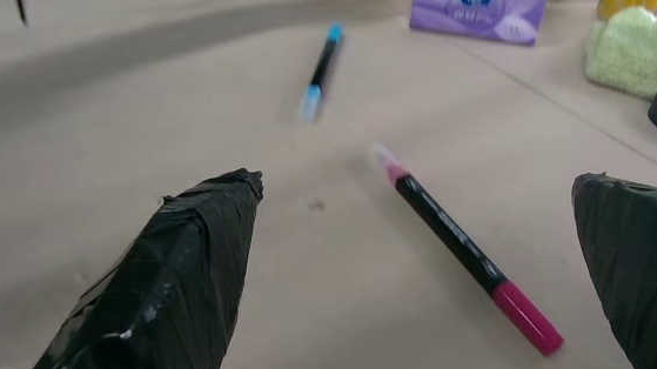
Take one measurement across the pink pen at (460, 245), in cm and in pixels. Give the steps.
Physical size ≈ 13.7 cm
Edge pixels: (377, 155), (556, 350)
Size in pixels = √((556 − 377)² + (350 − 155)²) = 265 px
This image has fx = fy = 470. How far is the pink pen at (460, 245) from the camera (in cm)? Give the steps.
Depth = focal length × physical size / size in pixels = 470 × 13.7 / 265 = 24.3 cm
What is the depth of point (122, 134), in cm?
28.3
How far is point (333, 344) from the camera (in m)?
0.185
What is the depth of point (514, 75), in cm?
37.3
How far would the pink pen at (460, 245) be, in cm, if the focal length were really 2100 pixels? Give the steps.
Depth = focal length × physical size / size in pixels = 2100 × 13.7 / 265 = 108.6 cm
